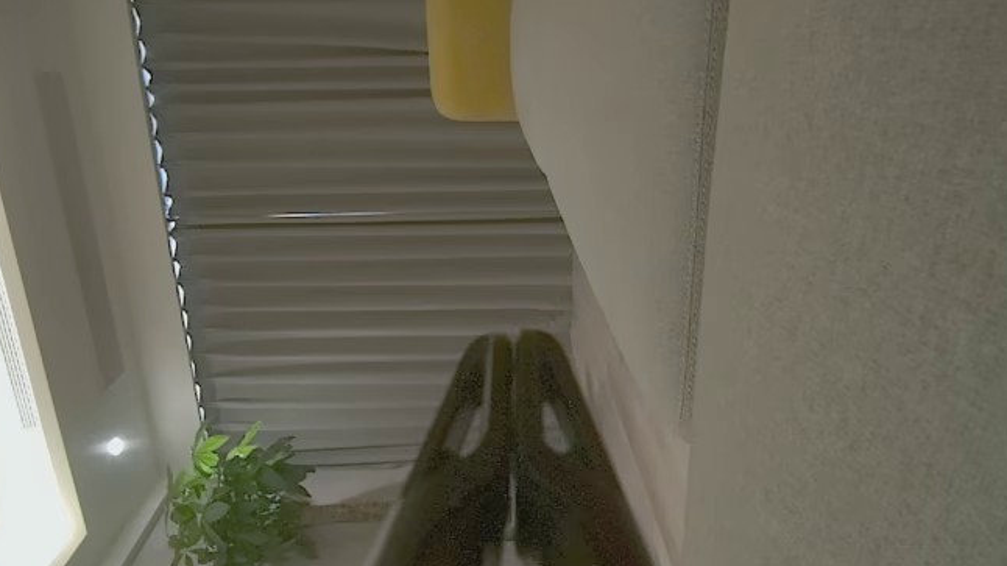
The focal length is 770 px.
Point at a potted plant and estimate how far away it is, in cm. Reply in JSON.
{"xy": [237, 496], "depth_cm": 340.4}
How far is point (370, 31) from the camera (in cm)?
353.0
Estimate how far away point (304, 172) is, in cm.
373.9
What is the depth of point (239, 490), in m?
3.411
